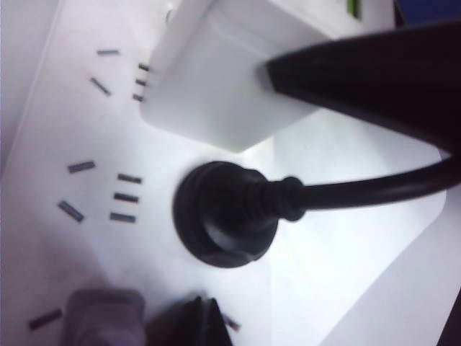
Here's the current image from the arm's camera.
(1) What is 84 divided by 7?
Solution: 84 divided by 7 is 12.
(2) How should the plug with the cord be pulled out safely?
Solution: Grip the body of the plug firmly and pull it straight out, without tugging on the cord.
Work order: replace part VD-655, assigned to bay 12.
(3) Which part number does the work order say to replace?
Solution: The work order says to replace part VD-655.
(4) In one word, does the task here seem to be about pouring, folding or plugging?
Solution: Plugging
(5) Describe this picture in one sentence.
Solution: A close, slightly blurry view shows a white power strip with plugs in it, and dark gripper parts reaching in from the edges.
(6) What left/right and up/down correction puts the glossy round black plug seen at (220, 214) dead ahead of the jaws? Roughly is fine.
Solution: right 4 mm / up 20 mm
